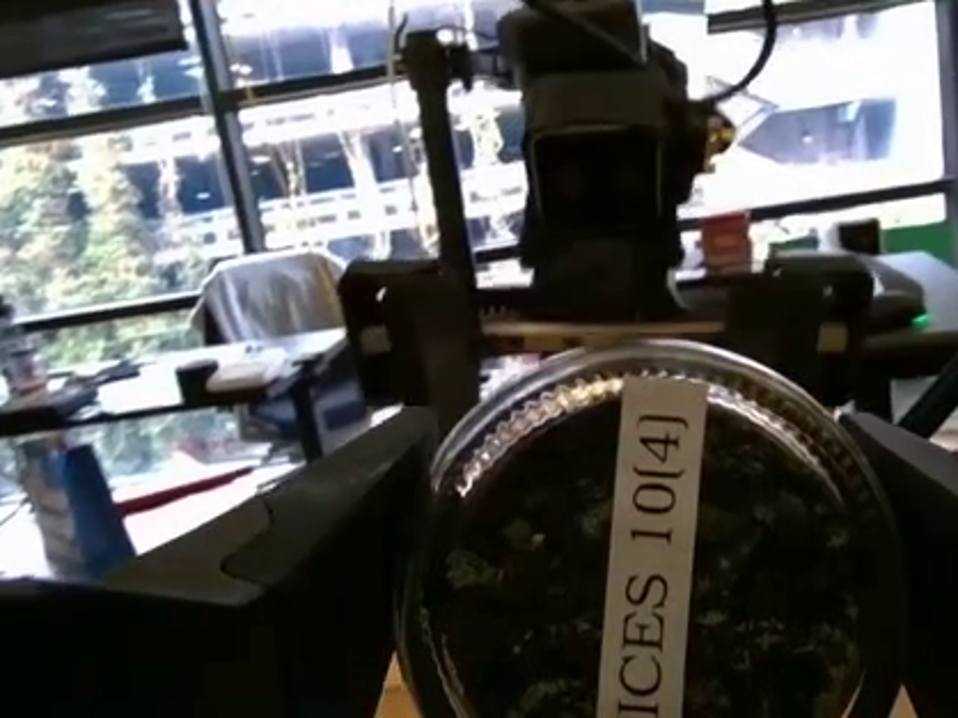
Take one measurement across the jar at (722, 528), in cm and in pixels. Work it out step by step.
Real span ≈ 5.2 cm
Edge pixels: (420, 528), (892, 528)
Span in pixels = 892 - 420 = 472 px
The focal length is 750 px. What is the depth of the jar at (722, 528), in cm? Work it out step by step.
Depth = focal length * real span / span in pixels = 750 * 5.2 / 472 = 8.3 cm
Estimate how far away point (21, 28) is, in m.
2.76
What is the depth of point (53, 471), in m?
2.56
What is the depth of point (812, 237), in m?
3.03
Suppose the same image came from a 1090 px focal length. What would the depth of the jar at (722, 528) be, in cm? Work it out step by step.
Depth = focal length * real span / span in pixels = 1090 * 5.2 / 472 = 12.0 cm
